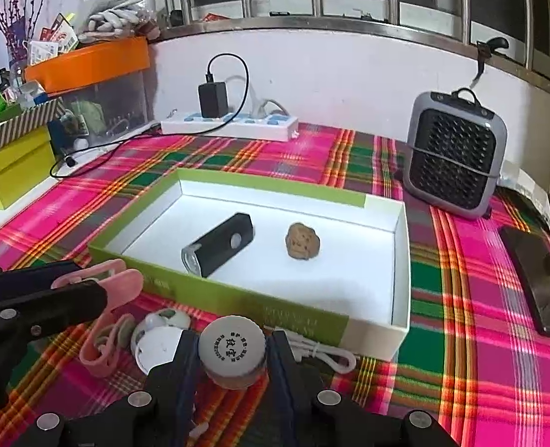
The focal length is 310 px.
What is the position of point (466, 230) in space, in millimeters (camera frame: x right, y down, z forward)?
(224, 0, 306)

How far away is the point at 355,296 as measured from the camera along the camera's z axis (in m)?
0.223

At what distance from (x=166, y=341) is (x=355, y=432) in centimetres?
12.4

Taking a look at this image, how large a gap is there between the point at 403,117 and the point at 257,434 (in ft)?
1.840

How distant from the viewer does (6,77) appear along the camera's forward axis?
0.618 metres

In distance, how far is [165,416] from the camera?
6.6cm

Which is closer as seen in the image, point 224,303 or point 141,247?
point 224,303

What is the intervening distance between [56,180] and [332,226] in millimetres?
453

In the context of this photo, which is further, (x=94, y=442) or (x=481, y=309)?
(x=481, y=309)

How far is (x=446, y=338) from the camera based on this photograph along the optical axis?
190mm

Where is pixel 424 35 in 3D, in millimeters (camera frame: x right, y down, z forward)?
(279, -345, 425)

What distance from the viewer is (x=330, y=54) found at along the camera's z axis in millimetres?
507

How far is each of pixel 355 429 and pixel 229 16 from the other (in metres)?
0.767

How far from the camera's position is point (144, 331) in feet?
0.561

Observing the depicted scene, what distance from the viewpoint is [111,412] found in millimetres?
60

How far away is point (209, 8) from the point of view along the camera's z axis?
604 mm

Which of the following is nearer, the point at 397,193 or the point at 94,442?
the point at 94,442

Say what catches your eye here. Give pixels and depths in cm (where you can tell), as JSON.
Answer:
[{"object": "small round white-lidded jar", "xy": [232, 348], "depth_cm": 10.9}, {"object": "pink clip", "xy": [106, 348], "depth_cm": 16.0}, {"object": "grey fan heater", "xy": [453, 161], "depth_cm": 29.6}, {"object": "white cable", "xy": [317, 350]}]
